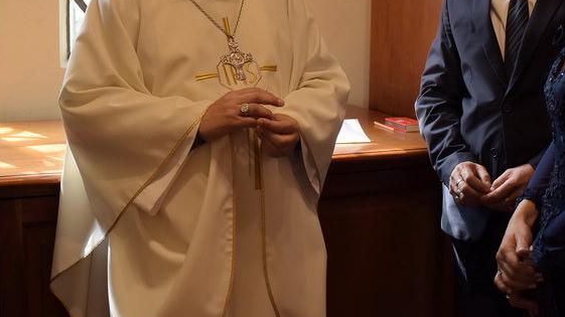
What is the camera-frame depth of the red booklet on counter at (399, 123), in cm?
379.7
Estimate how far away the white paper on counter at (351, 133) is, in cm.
362.1
